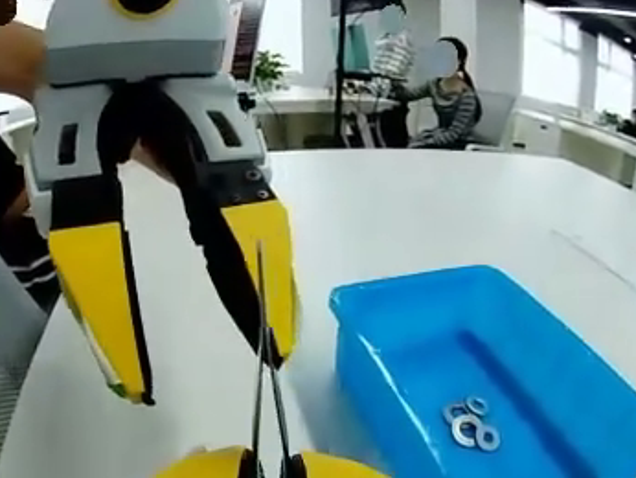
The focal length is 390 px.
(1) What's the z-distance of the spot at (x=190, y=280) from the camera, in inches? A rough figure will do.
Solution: 12 in
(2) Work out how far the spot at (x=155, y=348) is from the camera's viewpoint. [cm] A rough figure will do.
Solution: 23 cm
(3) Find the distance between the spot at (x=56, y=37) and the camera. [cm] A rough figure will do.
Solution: 11 cm
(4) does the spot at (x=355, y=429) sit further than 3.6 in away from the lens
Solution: yes
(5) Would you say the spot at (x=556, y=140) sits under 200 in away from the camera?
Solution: yes
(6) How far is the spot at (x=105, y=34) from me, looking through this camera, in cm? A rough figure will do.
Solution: 12 cm
